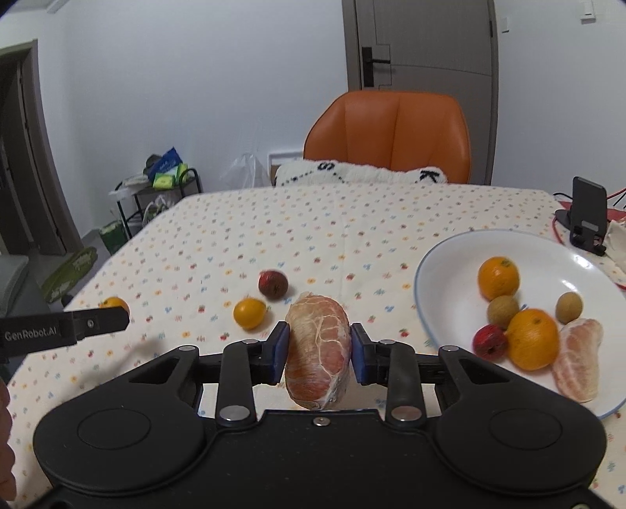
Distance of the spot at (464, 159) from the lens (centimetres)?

Approximately 59.1 cm.

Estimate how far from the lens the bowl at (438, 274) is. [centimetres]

Approximately 22.4 cm.

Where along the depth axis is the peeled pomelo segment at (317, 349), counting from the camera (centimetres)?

Approximately 12.0 cm.

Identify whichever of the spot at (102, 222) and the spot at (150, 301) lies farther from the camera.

The spot at (102, 222).

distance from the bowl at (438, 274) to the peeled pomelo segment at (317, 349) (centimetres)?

Approximately 14.7 cm.

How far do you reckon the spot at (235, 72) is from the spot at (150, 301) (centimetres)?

Approximately 166.2 cm.

